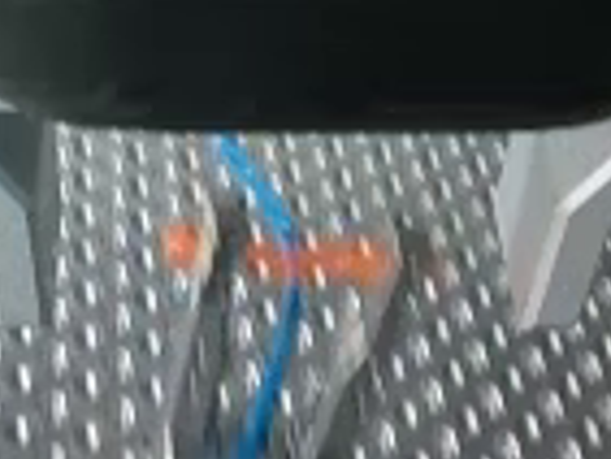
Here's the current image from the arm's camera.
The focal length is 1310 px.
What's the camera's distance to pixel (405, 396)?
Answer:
From the lens, pixel (405, 396) is about 42.2 cm away.
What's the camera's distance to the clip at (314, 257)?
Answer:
From the lens, the clip at (314, 257) is about 46.3 cm away.
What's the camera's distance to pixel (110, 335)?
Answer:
From the lens, pixel (110, 335) is about 40.9 cm away.
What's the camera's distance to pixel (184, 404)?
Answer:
From the lens, pixel (184, 404) is about 39.4 cm away.
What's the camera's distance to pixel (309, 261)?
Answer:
From the lens, pixel (309, 261) is about 46.1 cm away.
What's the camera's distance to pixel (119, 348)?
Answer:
From the lens, pixel (119, 348) is about 40.5 cm away.
